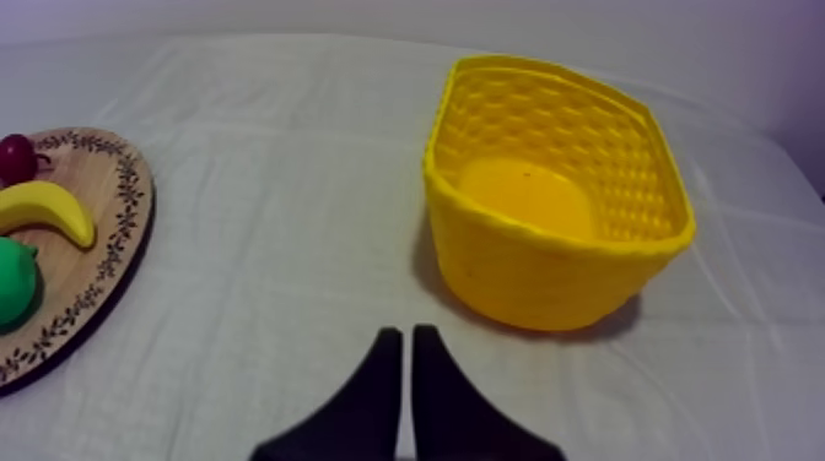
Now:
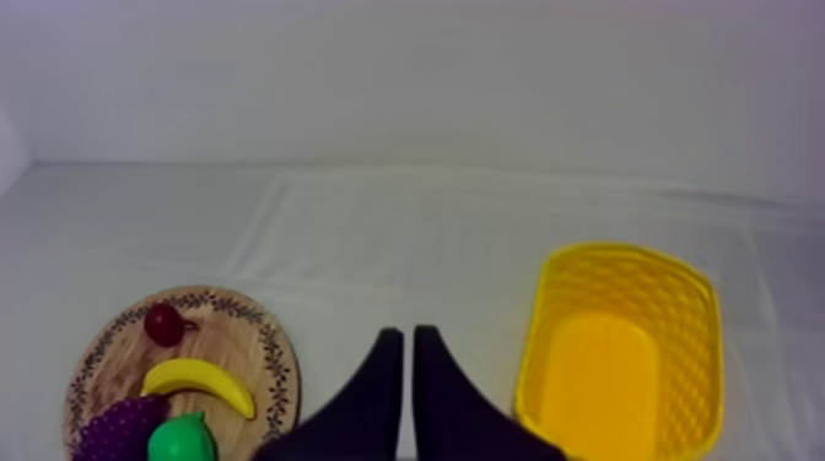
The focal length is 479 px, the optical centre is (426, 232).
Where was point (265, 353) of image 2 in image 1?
[120, 181]
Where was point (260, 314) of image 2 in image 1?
[122, 147]
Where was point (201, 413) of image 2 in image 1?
[35, 249]
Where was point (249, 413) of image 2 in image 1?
[87, 240]
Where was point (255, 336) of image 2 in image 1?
[113, 167]
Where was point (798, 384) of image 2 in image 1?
[750, 257]
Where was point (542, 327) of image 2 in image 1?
[450, 145]
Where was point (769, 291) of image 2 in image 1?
[701, 171]
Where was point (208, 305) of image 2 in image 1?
[68, 145]
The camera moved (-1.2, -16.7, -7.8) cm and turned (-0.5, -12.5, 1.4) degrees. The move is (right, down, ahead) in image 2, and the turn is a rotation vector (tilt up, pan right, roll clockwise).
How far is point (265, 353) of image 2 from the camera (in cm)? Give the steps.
Match in image 1: (120, 181)
Lens distortion: too large to triangulate
Depth ≈ 46.6 cm
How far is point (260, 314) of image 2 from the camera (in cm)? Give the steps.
Match in image 1: (122, 147)
Lens distortion: too large to triangulate
Depth ≈ 49.8 cm
